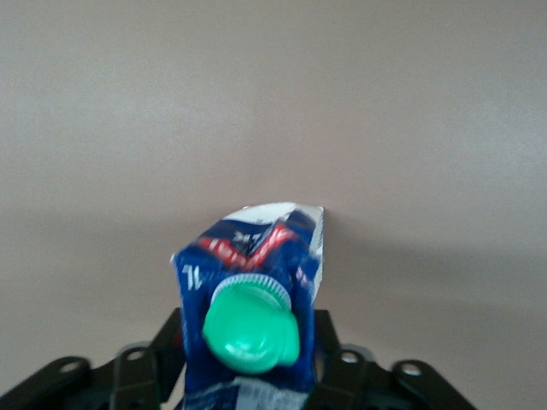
Prompt: How far do the arm's fingertips sit from the green cap @ (251, 326) (millimetres)? Digits only.
Response: 40

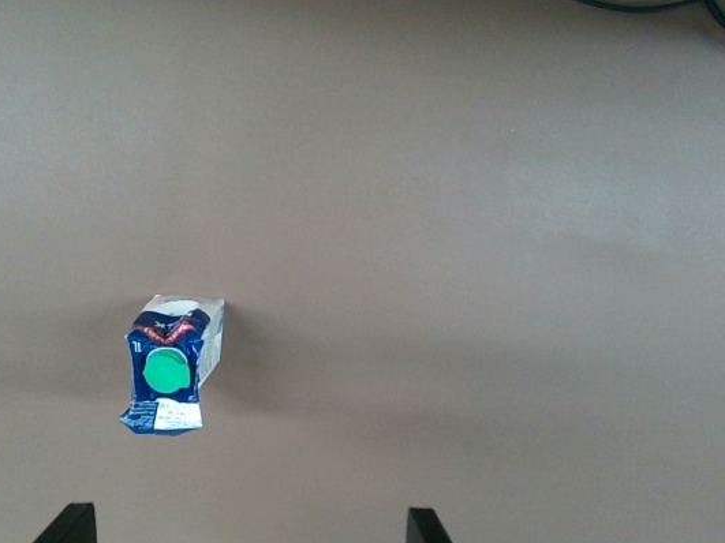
Prompt: How far do the arm's fingertips sit from the green cap @ (168, 370) (millimetres)? Digits only.
Response: 250

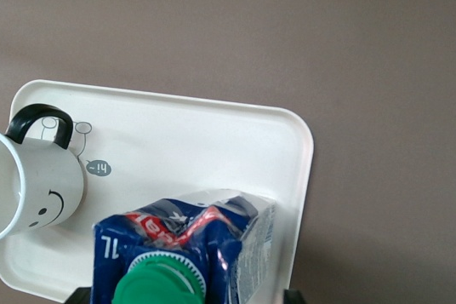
Prompt: How far do the arm's fingertips sit from the cup @ (6, 186) (millimetres)? Digits only.
Response: 256

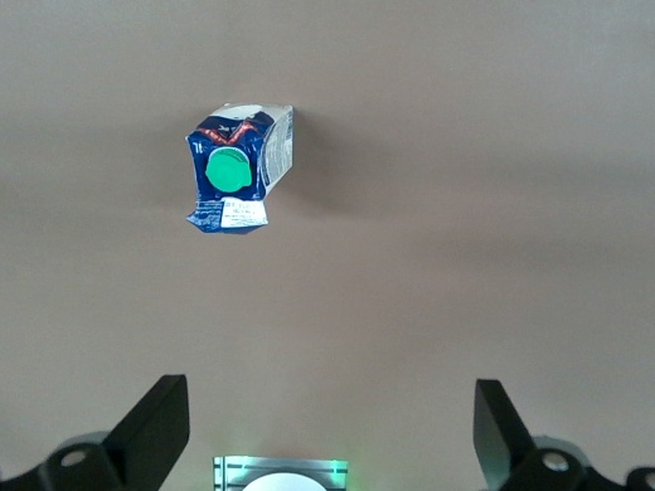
Prompt: How far do the arm's fingertips sit from the green cap @ (229, 166) (millimetres)? Digits only.
Response: 251

